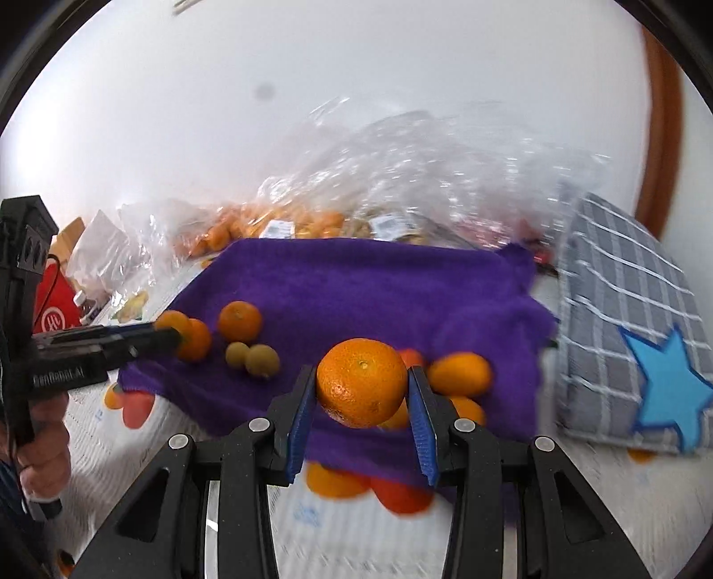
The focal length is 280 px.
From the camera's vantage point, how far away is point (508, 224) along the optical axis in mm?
269

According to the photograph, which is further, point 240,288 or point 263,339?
point 240,288

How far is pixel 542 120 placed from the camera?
0.919 feet

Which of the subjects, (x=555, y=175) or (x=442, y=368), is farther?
(x=555, y=175)

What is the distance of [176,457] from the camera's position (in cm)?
5.5

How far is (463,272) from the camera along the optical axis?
262 mm

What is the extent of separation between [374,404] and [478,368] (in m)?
0.098

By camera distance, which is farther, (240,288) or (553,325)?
(240,288)

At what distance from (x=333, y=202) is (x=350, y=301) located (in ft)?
0.571

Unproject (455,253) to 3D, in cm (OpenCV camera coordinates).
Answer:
(9.6, -5.0, 26.8)

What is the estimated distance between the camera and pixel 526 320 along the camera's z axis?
18.0 centimetres

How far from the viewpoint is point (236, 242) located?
0.330m

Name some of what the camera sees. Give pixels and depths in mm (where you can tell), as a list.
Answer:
- mandarin (361,389): 99 mm
- red box (53,307)
- blue star (674,387)

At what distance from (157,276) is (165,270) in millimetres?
21

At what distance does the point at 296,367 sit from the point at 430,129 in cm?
33.5

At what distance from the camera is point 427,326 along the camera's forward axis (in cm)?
23.4

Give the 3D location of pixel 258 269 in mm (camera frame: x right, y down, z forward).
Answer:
(-127, -40, 320)

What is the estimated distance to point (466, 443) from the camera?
2.67 inches
